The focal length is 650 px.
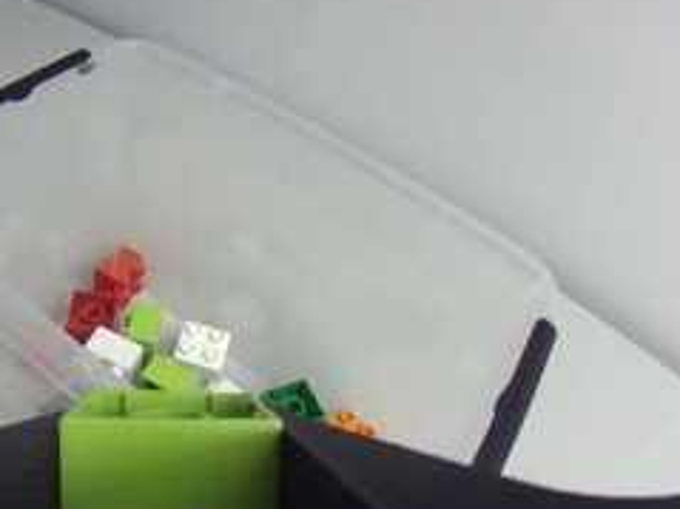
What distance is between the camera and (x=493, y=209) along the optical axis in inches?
23.62

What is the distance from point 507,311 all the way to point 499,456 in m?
0.108

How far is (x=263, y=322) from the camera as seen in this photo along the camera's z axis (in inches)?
16.07

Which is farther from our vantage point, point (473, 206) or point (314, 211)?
point (473, 206)

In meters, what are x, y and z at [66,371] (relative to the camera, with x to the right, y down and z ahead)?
(-0.093, 0.041, 0.206)

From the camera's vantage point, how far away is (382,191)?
327 millimetres

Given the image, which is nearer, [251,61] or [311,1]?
[311,1]

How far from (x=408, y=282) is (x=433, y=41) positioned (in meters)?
0.283

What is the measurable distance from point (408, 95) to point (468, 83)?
60 millimetres

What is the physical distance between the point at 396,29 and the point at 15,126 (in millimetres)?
361

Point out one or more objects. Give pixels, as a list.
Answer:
- clear container (348, 206)

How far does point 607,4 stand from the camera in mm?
453

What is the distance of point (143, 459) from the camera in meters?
0.085

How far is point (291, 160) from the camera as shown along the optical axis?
0.342 m

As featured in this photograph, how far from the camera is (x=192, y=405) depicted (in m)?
0.107

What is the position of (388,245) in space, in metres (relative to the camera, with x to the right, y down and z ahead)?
(0.025, -0.004, 0.339)

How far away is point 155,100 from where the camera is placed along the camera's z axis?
361mm

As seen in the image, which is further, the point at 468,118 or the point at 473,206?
the point at 473,206
